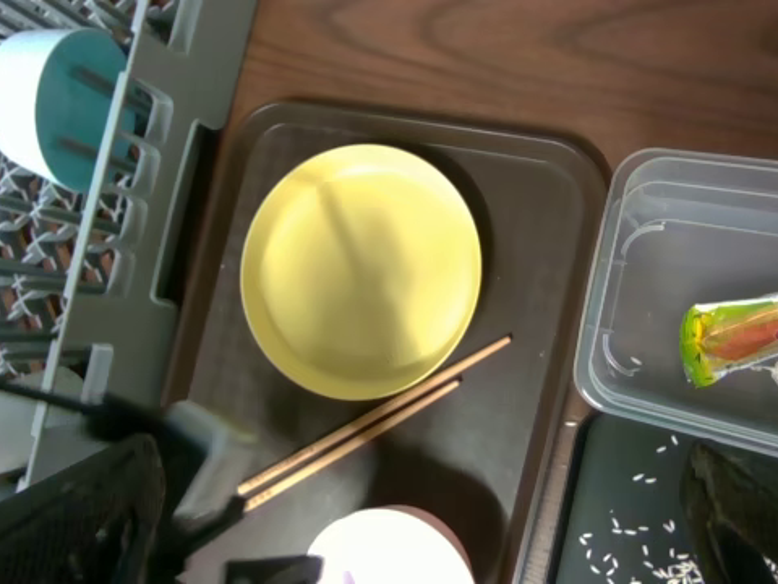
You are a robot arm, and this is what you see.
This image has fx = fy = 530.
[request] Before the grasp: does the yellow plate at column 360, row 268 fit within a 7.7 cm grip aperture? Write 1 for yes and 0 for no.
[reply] 0
